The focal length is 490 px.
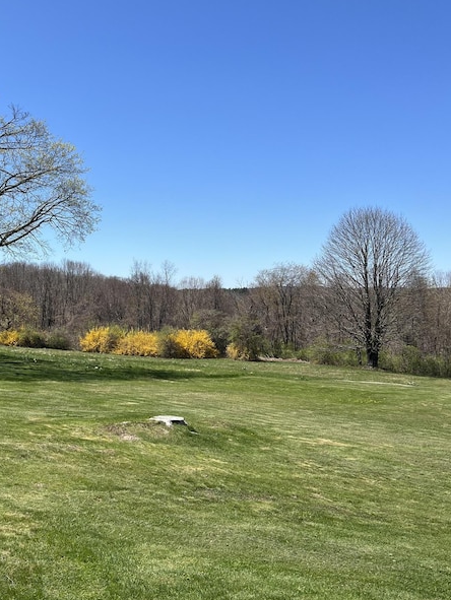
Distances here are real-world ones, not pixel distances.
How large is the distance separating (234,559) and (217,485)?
2.81 m

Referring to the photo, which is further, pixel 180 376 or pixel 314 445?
pixel 180 376

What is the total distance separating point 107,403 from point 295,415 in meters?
5.82

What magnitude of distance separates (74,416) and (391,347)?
3033cm

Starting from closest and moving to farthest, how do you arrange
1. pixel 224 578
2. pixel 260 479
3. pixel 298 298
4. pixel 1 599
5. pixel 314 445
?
pixel 1 599 → pixel 224 578 → pixel 260 479 → pixel 314 445 → pixel 298 298

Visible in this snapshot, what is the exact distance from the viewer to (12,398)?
1289cm

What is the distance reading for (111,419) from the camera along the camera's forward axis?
10.3m

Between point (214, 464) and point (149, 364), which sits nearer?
point (214, 464)

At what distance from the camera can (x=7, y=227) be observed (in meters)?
21.1

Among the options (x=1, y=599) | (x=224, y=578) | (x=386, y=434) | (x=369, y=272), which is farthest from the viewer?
(x=369, y=272)

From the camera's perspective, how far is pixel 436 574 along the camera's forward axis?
5121 mm

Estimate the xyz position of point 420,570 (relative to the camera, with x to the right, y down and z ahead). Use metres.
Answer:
(1.97, 2.75, 5.17)

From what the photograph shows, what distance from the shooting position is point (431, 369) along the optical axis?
36085 millimetres

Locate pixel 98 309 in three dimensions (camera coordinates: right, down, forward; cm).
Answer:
(-1635, 121, 6138)

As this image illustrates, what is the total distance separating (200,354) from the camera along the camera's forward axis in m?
37.8

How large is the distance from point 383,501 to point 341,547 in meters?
2.70

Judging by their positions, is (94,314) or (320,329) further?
(94,314)

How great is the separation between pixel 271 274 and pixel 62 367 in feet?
121

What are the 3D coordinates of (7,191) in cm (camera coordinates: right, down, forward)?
(-974, -483, 2107)

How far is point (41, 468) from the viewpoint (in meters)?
6.73

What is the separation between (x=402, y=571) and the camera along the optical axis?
16.6 ft

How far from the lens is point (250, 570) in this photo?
4.53 m

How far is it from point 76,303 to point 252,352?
33.9m
